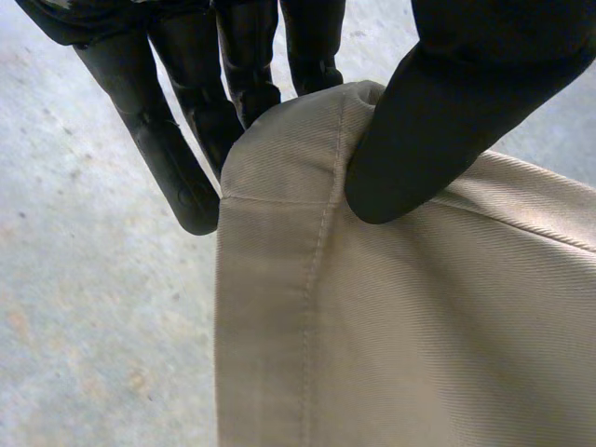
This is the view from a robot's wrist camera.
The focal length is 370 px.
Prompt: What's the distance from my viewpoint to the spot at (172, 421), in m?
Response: 0.562 m

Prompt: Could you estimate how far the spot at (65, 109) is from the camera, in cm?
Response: 66.4 cm

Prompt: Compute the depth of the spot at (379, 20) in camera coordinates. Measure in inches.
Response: 35.2 in

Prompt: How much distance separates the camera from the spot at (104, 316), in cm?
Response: 58.6 cm

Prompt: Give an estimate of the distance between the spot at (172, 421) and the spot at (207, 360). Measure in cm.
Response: 10.0 cm

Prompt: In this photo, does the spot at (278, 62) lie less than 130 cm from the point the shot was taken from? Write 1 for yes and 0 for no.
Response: 1

